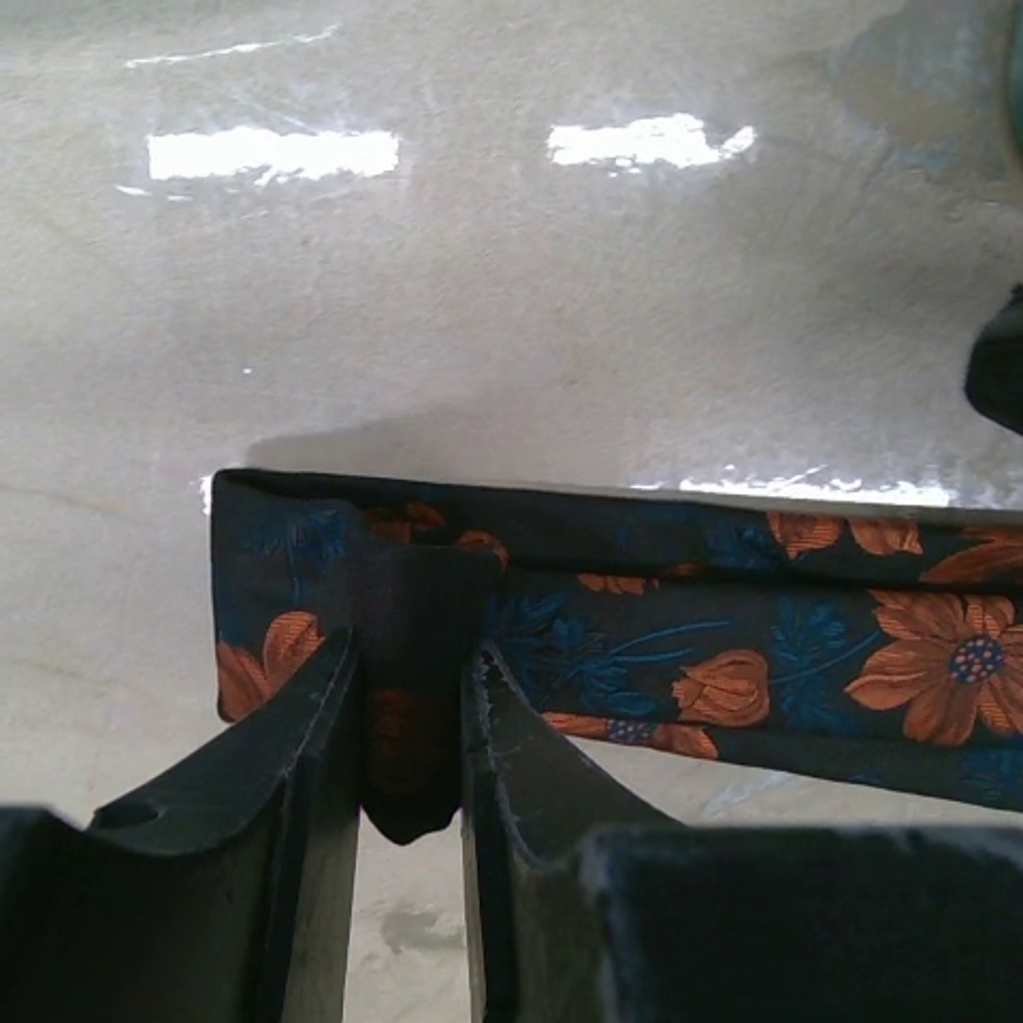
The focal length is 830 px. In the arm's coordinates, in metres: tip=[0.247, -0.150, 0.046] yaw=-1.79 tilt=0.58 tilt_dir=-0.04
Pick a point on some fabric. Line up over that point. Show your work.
Fabric: at (902, 655)
Where the gripper would land: (413, 655)
Offset right in the image ≈ 0.094 m
Offset up in the image ≈ -0.006 m
Image right, in the arm's axes = (cos(yaw), sin(yaw)) = (cos(-1.79), sin(-1.79)) = (-0.217, -0.976)
Image up, in the arm's axes = (-sin(yaw), cos(yaw)) = (0.976, -0.217)
Move = offset right · image right + offset up · image up = 0.094 · (-0.217, -0.976) + (-0.006) · (0.976, -0.217) = (-0.026, -0.090) m
New position = tip + move = (0.247, -0.150) + (-0.026, -0.090) = (0.221, -0.240) m
Distance to move = √((-0.026)² + (-0.090)²) = 0.094 m
Lined up to begin with (within 0.02 m)? 0.094 ≥ 0.02, so no
